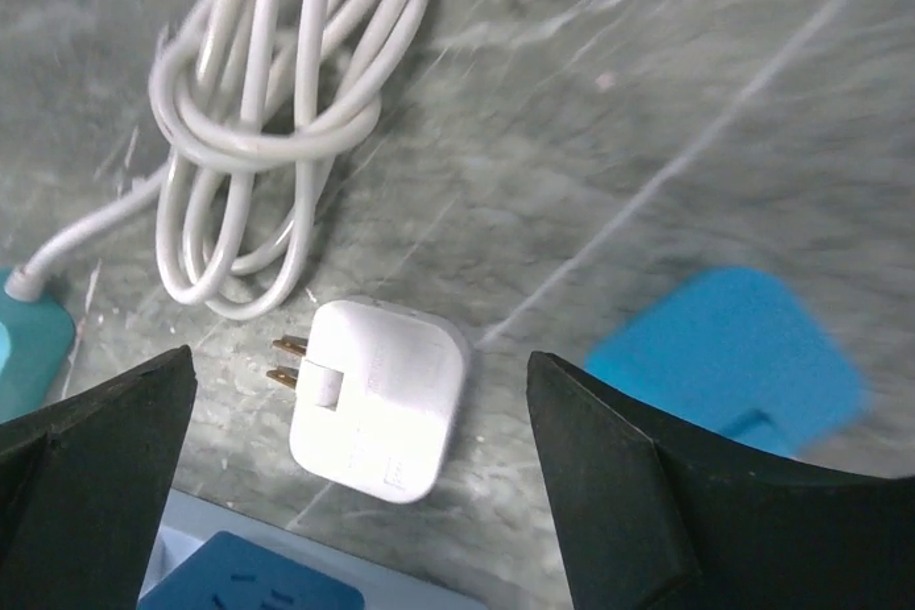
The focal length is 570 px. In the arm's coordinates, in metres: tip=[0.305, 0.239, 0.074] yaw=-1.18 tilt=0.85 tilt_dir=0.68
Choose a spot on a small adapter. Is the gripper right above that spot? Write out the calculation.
Small adapter: at (379, 380)
Where the gripper would land: (409, 337)
Error right in the picture ≈ -0.011 m
Error up in the picture ≈ -0.015 m
Picture right, in the arm's axes = (cos(yaw), sin(yaw)) = (cos(-1.18), sin(-1.18)) = (0.381, -0.925)
Picture up, in the arm's axes = (-sin(yaw), cos(yaw)) = (0.925, 0.381)
Move = error right · picture right + error up · picture up = -0.011 · (0.381, -0.925) + (-0.015) · (0.925, 0.381) = (-0.018, 0.004) m
New position = tip + move = (0.305, 0.239) + (-0.018, 0.004) = (0.287, 0.243) m
Length of the move = √((-0.018)² + 0.004²) = 0.018 m
Lined up (within 0.02 m)? 0.018 < 0.02, so yes
